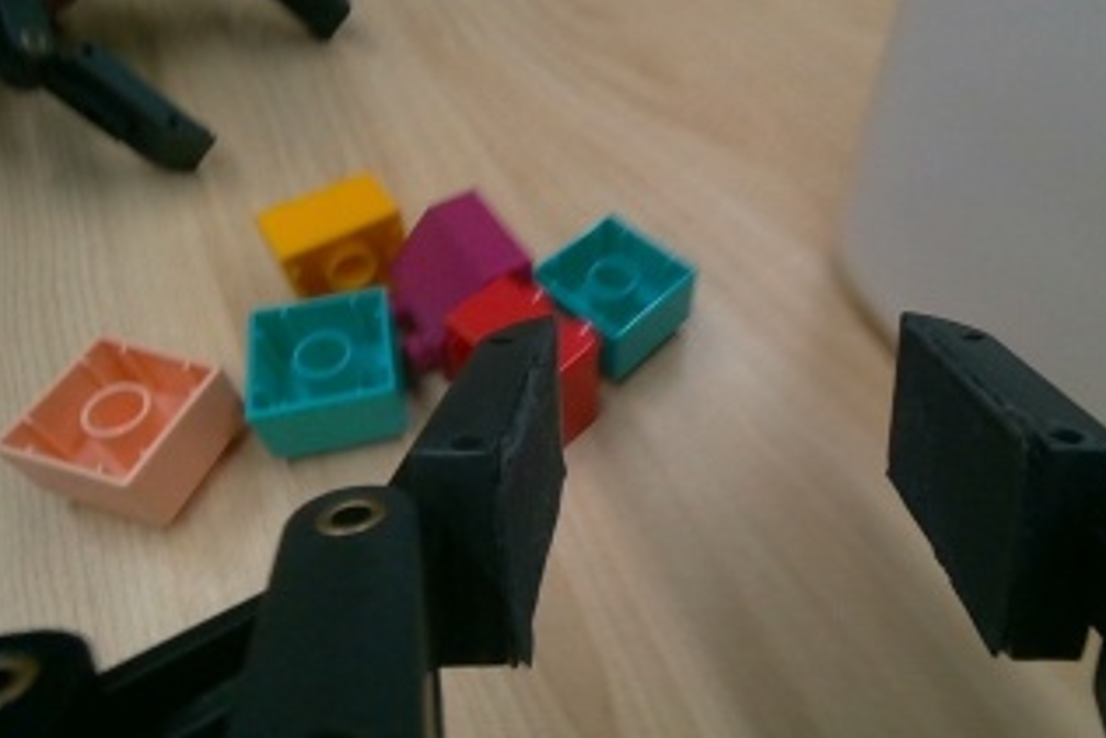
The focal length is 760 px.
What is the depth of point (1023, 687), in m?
0.16
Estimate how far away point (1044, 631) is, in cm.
7.5
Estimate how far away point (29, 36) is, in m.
0.20
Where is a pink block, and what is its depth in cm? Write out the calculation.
Pixel: (120, 438)
Edges: (59, 376), (201, 479)
Size in pixels = √((201 − 59)² + (479 − 376)²) = 175 px
Actual size ≈ 3.7 cm
Depth = focal length × actual size ÷ size in pixels = 760 × 3.7 ÷ 175 = 16.1 cm
